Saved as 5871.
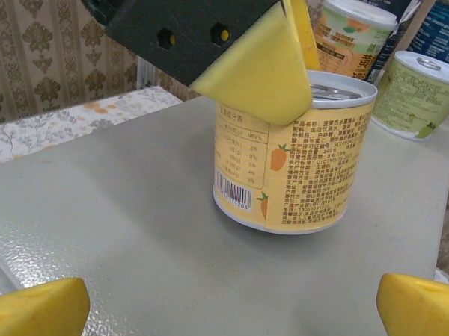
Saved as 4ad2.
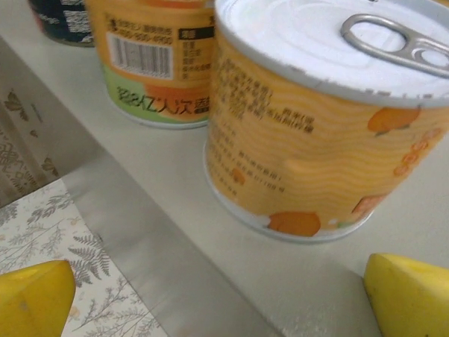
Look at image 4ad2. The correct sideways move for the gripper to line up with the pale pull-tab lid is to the right.
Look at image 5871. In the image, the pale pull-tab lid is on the right.
